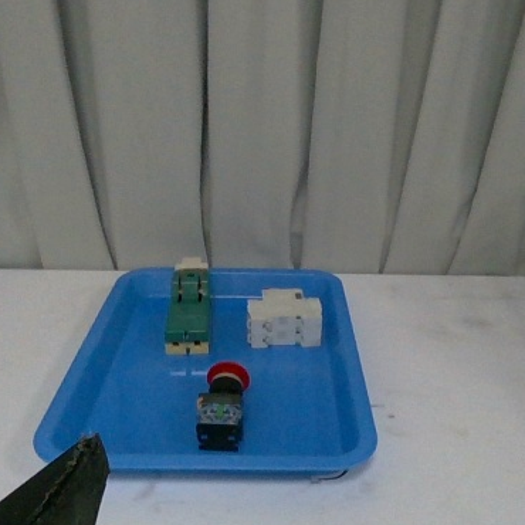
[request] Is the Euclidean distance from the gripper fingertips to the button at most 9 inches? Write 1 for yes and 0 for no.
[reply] 0
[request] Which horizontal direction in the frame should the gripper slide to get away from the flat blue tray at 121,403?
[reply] Right.
